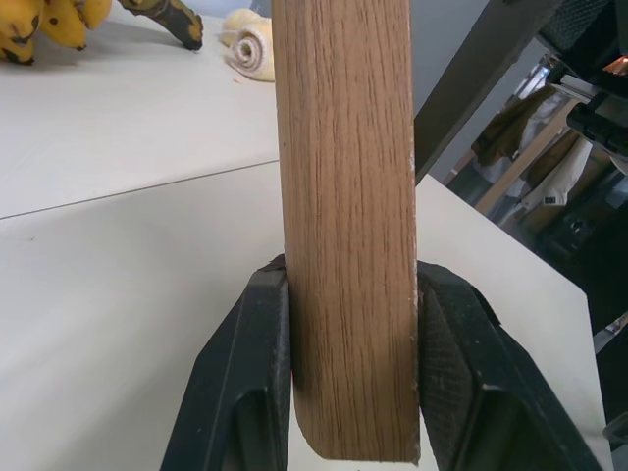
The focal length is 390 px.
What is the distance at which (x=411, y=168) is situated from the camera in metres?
0.080

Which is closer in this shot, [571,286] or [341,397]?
[341,397]

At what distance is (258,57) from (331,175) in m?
0.466

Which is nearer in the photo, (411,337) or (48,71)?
(411,337)

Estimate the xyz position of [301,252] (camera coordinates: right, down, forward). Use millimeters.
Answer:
(-3, 3, 82)

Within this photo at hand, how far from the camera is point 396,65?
0.263 feet

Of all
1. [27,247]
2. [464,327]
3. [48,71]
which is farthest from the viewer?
[48,71]

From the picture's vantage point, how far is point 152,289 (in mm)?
203

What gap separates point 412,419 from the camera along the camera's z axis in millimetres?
81

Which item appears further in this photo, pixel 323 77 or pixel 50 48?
pixel 50 48

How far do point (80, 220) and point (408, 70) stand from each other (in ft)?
0.662

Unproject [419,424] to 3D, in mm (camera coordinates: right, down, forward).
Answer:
(23, 40, 82)

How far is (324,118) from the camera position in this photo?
0.081 m

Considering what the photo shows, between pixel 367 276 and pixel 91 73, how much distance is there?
13.80 inches

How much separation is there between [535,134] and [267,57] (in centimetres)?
103.5

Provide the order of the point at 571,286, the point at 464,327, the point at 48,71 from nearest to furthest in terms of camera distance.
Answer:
the point at 464,327 < the point at 48,71 < the point at 571,286

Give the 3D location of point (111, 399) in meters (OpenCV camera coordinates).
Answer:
(-0.080, 0.065, 0.152)

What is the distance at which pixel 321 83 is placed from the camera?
8.1 cm

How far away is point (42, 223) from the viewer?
0.201 meters

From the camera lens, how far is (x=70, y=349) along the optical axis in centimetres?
16.0

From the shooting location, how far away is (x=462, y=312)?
72 mm

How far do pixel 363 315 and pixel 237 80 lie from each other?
1.514 ft
